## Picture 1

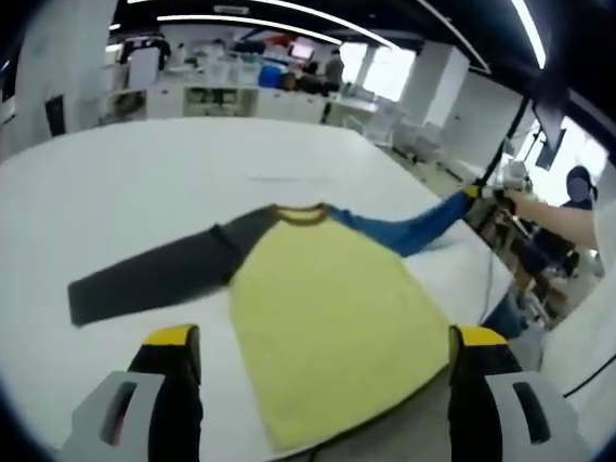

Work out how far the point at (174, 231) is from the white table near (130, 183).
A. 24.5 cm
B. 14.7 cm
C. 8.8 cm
A
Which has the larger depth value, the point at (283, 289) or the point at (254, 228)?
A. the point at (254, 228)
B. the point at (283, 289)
A
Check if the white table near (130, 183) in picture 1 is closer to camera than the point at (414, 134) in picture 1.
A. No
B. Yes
B
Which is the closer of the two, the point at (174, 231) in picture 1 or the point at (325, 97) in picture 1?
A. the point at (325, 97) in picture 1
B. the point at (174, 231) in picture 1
B
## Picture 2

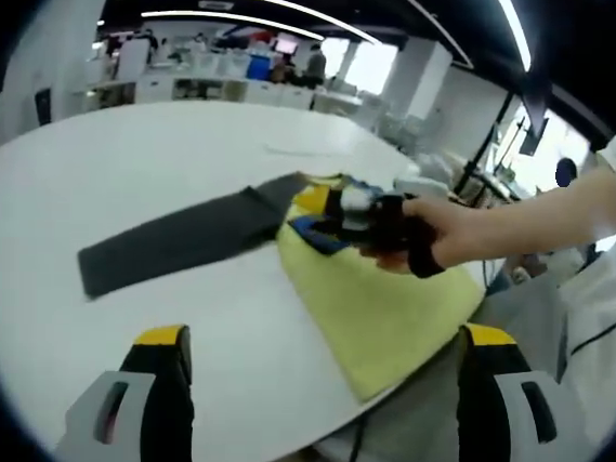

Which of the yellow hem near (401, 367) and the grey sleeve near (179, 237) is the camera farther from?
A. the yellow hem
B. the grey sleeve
B
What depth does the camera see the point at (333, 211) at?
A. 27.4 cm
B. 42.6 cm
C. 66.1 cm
A
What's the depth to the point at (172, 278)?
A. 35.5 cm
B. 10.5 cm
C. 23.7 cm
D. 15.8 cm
C
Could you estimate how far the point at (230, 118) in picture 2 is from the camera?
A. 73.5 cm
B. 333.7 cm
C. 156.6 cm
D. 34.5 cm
A
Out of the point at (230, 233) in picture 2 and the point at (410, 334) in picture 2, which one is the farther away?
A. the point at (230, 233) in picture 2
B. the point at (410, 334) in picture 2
A
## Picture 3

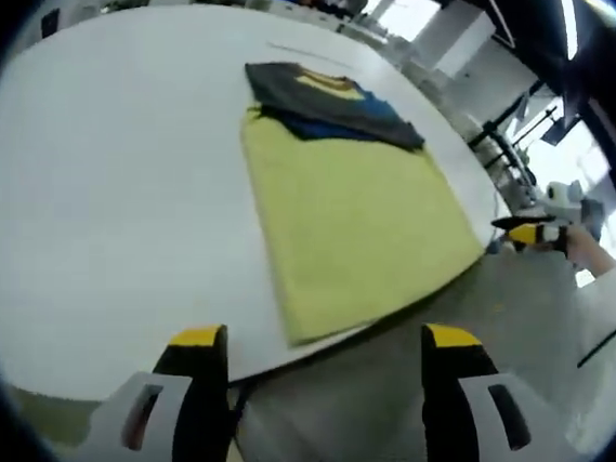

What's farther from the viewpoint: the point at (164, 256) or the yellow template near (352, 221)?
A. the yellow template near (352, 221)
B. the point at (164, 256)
A
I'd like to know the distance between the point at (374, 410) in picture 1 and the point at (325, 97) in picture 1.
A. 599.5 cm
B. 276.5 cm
B
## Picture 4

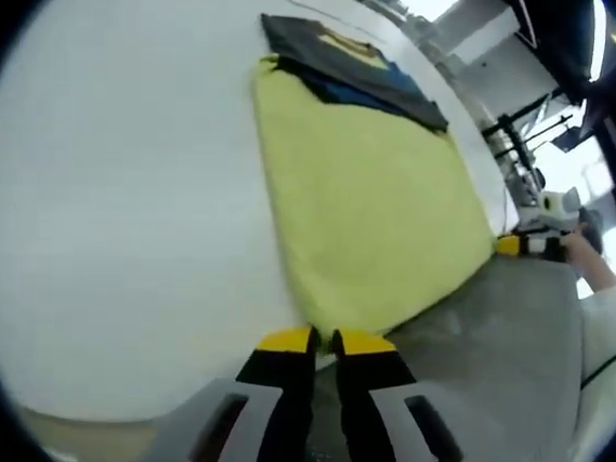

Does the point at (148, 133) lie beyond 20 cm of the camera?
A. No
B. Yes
A
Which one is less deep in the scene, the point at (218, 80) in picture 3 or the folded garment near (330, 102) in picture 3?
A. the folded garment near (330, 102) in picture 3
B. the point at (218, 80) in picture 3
B
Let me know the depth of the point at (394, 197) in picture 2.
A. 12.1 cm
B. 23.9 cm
B
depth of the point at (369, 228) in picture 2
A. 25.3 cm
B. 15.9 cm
A
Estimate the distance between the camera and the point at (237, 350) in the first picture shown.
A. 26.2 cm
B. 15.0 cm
A
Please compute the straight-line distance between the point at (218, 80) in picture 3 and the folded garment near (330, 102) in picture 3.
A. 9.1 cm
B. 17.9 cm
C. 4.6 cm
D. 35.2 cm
B
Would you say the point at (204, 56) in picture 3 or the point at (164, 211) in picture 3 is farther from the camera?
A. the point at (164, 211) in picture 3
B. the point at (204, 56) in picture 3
B
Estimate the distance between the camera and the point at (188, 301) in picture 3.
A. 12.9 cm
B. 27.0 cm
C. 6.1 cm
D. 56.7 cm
A
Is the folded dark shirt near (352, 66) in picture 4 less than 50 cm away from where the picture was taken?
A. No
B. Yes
B
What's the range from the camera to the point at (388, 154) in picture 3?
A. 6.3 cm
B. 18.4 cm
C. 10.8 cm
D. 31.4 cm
D
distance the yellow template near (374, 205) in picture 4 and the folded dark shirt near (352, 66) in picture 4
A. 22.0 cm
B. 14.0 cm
A
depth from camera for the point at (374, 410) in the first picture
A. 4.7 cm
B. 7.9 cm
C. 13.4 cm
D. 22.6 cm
D
